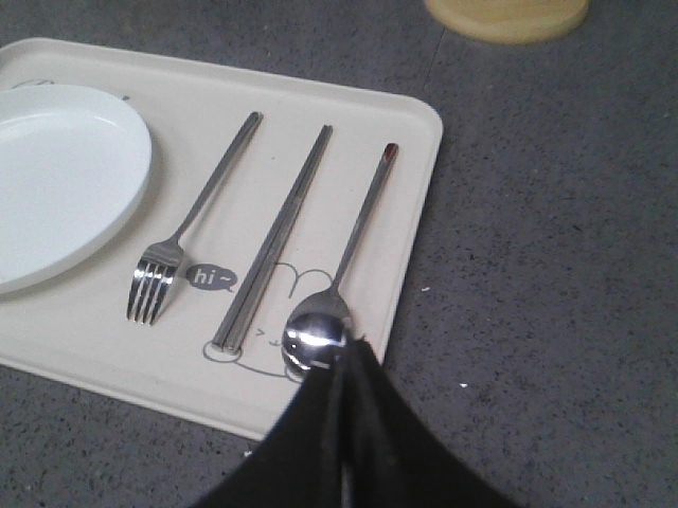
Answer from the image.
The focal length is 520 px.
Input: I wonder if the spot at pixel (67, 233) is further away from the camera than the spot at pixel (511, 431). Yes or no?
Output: yes
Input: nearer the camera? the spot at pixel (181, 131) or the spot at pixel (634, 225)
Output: the spot at pixel (634, 225)
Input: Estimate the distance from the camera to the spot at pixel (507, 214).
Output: 34.1 centimeters
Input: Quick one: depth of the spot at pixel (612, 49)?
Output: 44.7 centimeters
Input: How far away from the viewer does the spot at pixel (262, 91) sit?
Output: 41.8 centimeters
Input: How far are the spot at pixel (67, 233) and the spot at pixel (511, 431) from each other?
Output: 28.2 centimeters
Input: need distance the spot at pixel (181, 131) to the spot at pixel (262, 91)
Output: 7.3 centimeters
